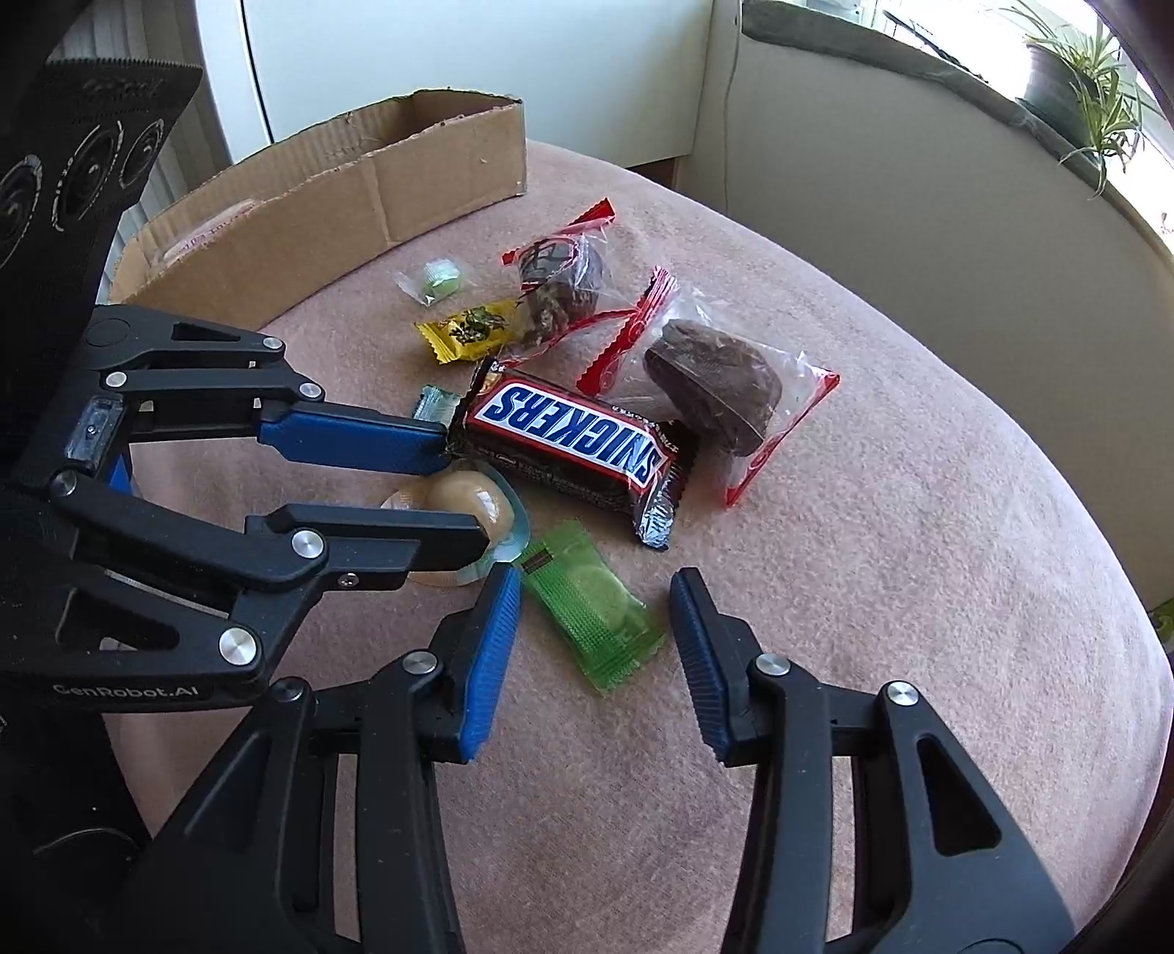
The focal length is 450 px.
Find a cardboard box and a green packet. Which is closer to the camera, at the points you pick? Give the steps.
Cardboard box: pixel (330, 197), depth ≈ 16.2 cm
Green packet: pixel (587, 616), depth ≈ 11.8 cm
Compare the depths: 11.8 < 16.2
Closer to the camera: green packet
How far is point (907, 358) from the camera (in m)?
0.182
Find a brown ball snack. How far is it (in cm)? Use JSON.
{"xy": [473, 495], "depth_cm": 12.5}
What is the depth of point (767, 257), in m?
0.218
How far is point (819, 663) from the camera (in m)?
0.112
